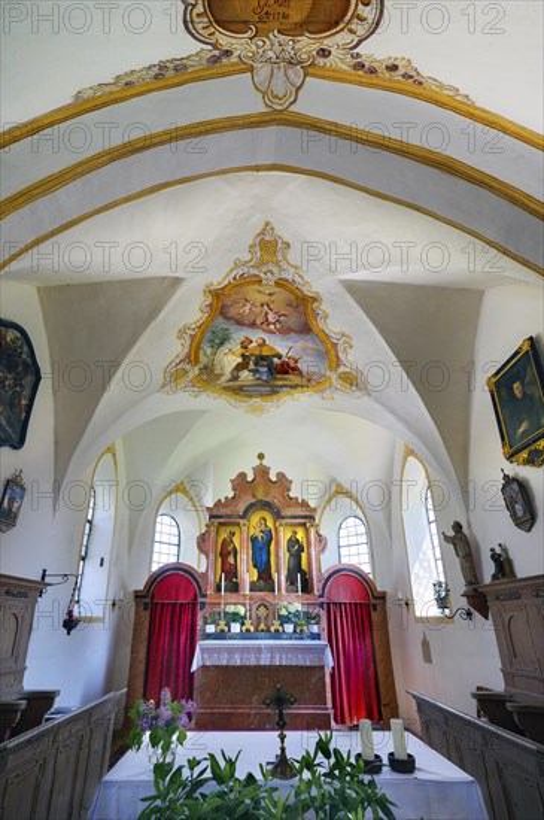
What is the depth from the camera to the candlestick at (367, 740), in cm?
446.5
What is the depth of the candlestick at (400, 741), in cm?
438.3
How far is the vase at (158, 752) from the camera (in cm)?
473.8
